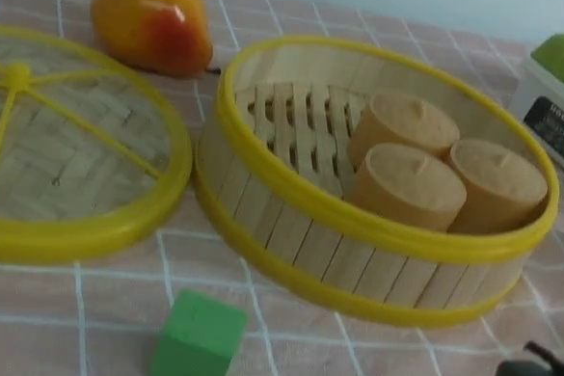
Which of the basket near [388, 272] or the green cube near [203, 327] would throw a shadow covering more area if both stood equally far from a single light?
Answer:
the basket
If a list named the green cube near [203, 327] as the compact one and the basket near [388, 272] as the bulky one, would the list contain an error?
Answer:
no
